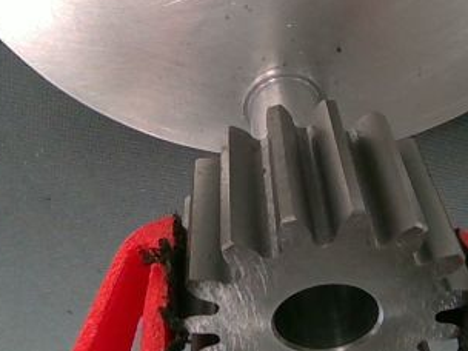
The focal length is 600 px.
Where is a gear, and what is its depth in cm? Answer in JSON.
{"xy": [325, 260], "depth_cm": 7.6}
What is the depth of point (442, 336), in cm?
8.5
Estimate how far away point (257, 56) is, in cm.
12.0
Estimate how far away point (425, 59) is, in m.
0.123
